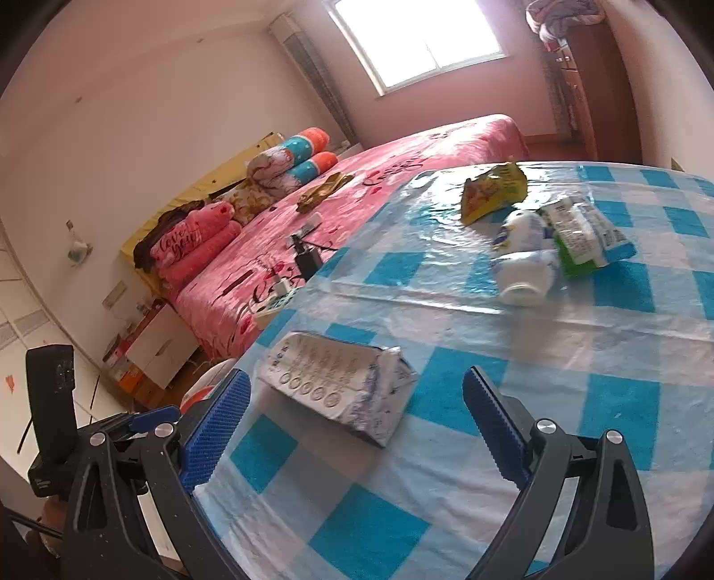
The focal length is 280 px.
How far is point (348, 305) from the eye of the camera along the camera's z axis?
28.1 cm

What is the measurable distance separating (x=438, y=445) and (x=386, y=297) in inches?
5.93

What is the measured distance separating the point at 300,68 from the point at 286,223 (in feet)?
8.35

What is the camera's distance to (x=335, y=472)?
15.2cm

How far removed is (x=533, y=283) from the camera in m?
0.16

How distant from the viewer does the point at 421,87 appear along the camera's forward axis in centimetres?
209.2

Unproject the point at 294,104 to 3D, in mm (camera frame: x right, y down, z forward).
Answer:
(-741, -2166, 2513)

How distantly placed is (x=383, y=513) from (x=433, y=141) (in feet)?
4.75

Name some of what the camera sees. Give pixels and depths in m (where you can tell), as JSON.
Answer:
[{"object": "carton", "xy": [334, 379], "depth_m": 0.178}, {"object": "bed", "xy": [401, 169]}]

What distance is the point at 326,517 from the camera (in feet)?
0.42

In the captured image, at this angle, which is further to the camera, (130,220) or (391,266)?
(130,220)

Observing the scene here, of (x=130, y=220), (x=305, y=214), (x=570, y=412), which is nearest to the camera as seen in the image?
(x=570, y=412)

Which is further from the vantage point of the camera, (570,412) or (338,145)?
(338,145)

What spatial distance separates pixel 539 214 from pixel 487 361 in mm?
163

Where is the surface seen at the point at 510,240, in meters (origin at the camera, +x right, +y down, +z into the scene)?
(0.123, -0.045, 0.197)

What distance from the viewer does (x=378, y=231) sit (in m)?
0.37

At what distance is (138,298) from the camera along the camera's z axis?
1673 mm

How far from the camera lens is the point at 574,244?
0.17m
